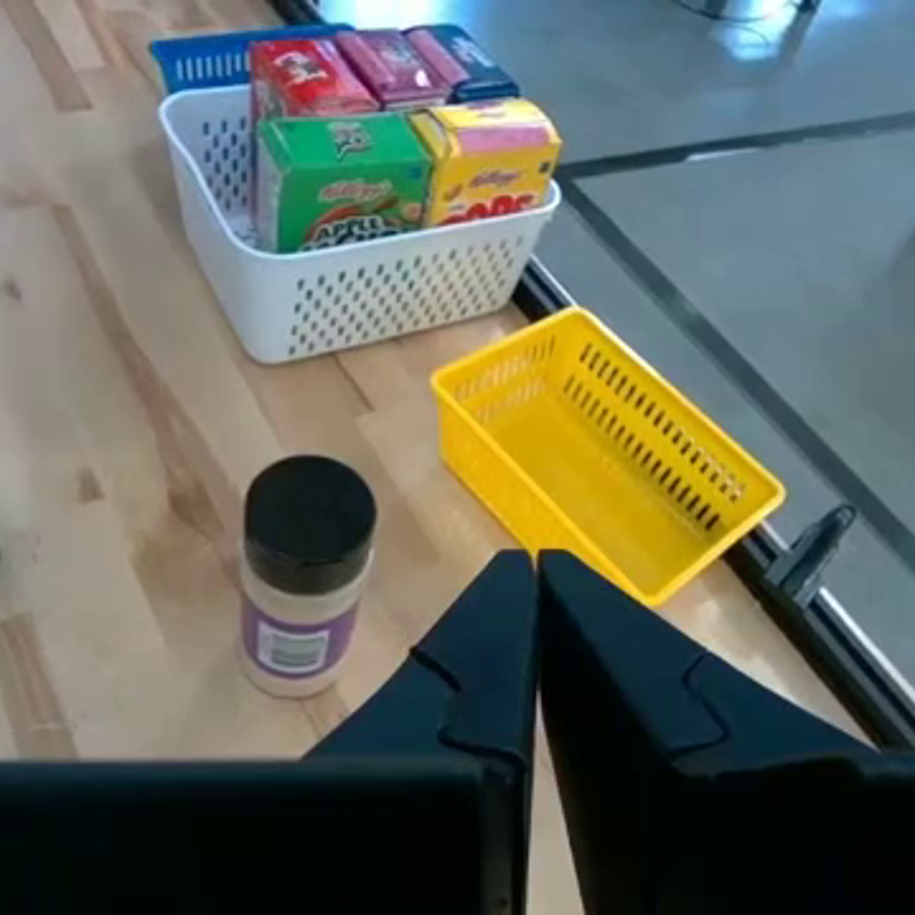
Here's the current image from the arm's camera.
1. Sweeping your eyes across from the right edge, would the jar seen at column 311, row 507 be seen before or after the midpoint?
after
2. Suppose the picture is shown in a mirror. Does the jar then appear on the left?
no
